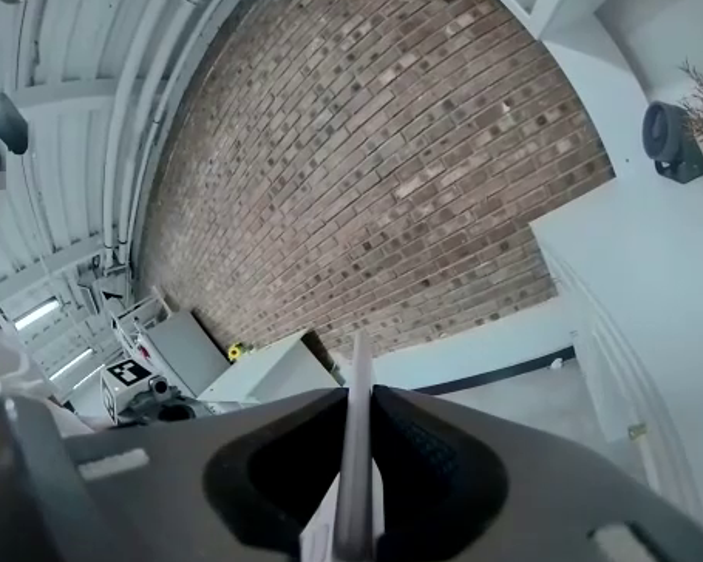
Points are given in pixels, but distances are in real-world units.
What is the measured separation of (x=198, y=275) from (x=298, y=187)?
4.708 feet

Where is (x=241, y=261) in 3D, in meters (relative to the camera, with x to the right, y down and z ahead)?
(-0.768, -0.134, 1.561)

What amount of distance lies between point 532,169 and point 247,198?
1421 mm

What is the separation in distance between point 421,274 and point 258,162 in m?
1.034

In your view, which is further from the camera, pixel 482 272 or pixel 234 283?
pixel 234 283

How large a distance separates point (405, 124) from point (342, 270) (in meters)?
0.760

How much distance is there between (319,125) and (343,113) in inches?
5.17

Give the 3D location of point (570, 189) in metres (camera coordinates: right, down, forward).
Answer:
(0.822, -0.351, 0.639)

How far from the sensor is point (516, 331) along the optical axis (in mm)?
957

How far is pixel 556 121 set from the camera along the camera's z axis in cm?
56.1

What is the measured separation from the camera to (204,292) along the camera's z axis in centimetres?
200.0

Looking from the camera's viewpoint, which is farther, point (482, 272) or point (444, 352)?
point (444, 352)

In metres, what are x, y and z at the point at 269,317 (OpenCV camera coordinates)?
(-0.618, 0.273, 1.711)

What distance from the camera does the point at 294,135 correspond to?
1003 millimetres

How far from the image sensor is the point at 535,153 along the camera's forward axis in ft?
2.134

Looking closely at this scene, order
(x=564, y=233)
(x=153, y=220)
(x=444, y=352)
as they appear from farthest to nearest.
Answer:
(x=153, y=220) → (x=444, y=352) → (x=564, y=233)

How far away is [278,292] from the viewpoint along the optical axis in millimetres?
1538

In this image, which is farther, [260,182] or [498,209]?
[260,182]

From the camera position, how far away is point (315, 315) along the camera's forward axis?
1.488m

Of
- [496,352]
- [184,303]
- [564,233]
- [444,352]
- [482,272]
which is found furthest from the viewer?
[184,303]

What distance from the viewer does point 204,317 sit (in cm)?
223.1

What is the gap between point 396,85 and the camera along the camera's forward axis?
74.2 cm

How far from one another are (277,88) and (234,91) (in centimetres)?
32.1
